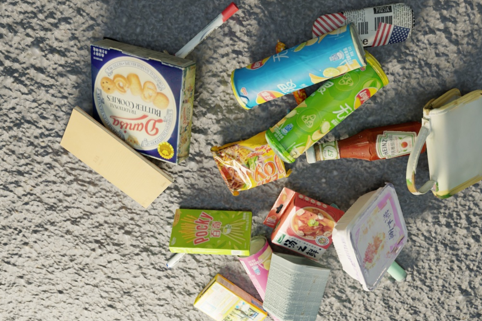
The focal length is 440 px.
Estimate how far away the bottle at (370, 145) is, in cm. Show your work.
Edges: (305, 155), (416, 137)
Actual span ≈ 19.9 cm
Span in the image = √((416 − 305)² + (155 − 137)²) = 112 px
Distance from the camera = focal length × actual span / span in the image = 440 × 19.9 / 112 = 78.2 cm
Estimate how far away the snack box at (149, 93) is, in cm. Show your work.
Edges: (144, 47), (144, 155)
Actual span ≈ 18.7 cm
Span in the image = 155 − 47 = 108 px
Distance from the camera = focal length × actual span / span in the image = 440 × 18.7 / 108 = 76.2 cm
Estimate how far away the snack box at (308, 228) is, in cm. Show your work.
Edges: (267, 216), (332, 242)
Actual span ≈ 13.6 cm
Span in the image = √((332 − 267)² + (242 − 216)²) = 70 px
Distance from the camera = focal length × actual span / span in the image = 440 × 13.6 / 70 = 85.5 cm
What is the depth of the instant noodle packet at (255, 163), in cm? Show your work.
Edges: (221, 175), (276, 155)
Actual span ≈ 11.1 cm
Span in the image = √((276 − 221)² + (175 − 155)²) = 59 px
Distance from the camera = focal length × actual span / span in the image = 440 × 11.1 / 59 = 82.8 cm
